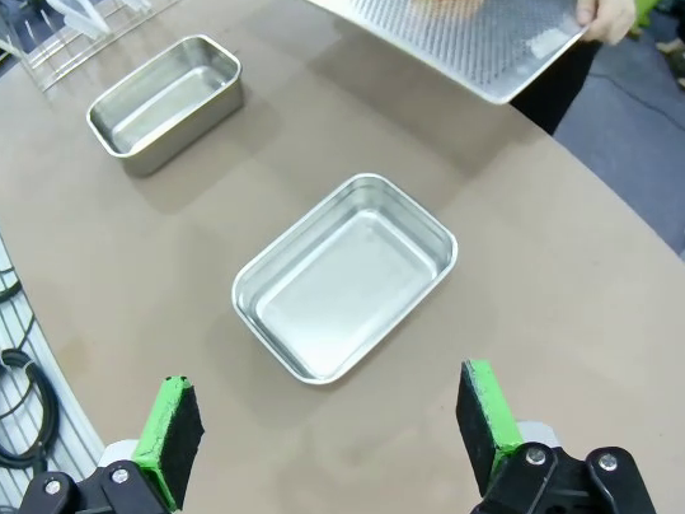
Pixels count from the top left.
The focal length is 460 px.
Find the depth of the point at x=444, y=237. In millimeters, please.
Depth: 418 millimetres.
Report the point-to-point distance between the point at x=606, y=120 and the point at x=167, y=356. In millimeters, please.
1937 millimetres or so.
The point at x=305, y=481 or the point at x=577, y=130: which one is nearer the camera?
The point at x=305, y=481 is closest.
Determine the distance from the point at x=362, y=106 to the point at x=305, y=481. In millimeters, please.
412 millimetres
Work out how far the point at x=362, y=106 is from the camera's viewpoint. In millimeters, please.
It's 529 millimetres away.
How far is the point at x=118, y=211 from where the picture was taken? In millimeters, please.
I'd say 491 millimetres.
When you look at this photo, can you tell me which of the two, the point at x=606, y=120 or the point at x=167, y=356, is positioned farther away from the camera that took it?
The point at x=606, y=120, I'd say.
